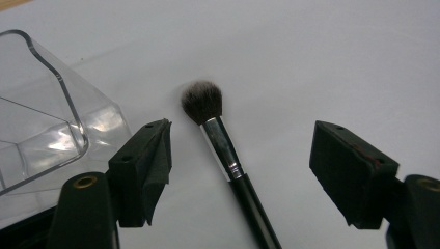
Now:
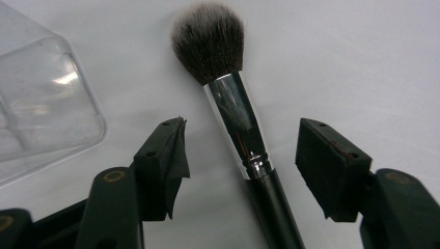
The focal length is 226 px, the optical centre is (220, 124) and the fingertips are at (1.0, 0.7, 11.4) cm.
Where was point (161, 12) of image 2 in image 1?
[173, 86]
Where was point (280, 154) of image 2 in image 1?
[251, 165]
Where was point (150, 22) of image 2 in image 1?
[167, 91]
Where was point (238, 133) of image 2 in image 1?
[222, 151]
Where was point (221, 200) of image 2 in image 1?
[209, 200]
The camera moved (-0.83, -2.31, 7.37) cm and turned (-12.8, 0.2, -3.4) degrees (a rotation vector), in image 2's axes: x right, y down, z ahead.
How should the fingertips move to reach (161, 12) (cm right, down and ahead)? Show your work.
Match in image 1: (173, 86)
Lens distortion: small
Corrected for the turn = (173, 86) rotated by (12.8, -0.2, 3.4) degrees = (173, 28)
Parallax in y = 28 − 12 = 16 px
Pixels from centre = 28 − 124 = -96 px
Depth = (focal length × move down − pixels from centre × move ahead) ÷ parallax = (226 × (-2.31) − (-96) × 7.37) ÷ 16 = (-522.06 − (-707.52)) ÷ 16 = 185.46 ÷ 16 = 11.6 cm
Right of the camera = (x − centre x) × depth ÷ focal length = (161 − 220) × 11.6 ÷ 226 = -3.0 cm
Down from the camera = (y − centre y) × depth ÷ focal length = (12 − 124) × 11.6 ÷ 226 = -5.7 cm
Offset = (right, down, depth) − fingertips = (-3.0, -5.7, 11.6) − (1.0, 0.7, 11.4) = (-4.0, -6.4, 0.2) cm
Between the fingers? no
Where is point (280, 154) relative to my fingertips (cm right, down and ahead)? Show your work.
Match in image 1: (251, 165)
Lens distortion: small
Corrected for the turn = (251, 165) rotated by (12.8, -0.2, 3.4) degrees = (249, 116)
Parallax in y = 116 − 154 = -38 px
Pixels from centre = 116 − 124 = -8 px
Depth = (focal length × move down − pixels from centre × move ahead) ÷ parallax = (226 × (-2.31) − (-8) × 7.37) ÷ (-38) = (-522.06 − (-58.96)) ÷ (-38) = -463.1 ÷ (-38) = 12.2 cm
Right of the camera = (x − centre x) × depth ÷ focal length = (280 − 220) × 12.2 ÷ 226 = 3.2 cm
Down from the camera = (y − centre y) × depth ÷ focal length = (154 − 124) × 12.2 ÷ 226 = 1.6 cm
Offset = (right, down, depth) − fingertips = (3.2, 1.6, 12.2) − (1.0, 0.7, 11.4) = (2.2, 0.9, 0.8) cm
Between the fingers? maybe
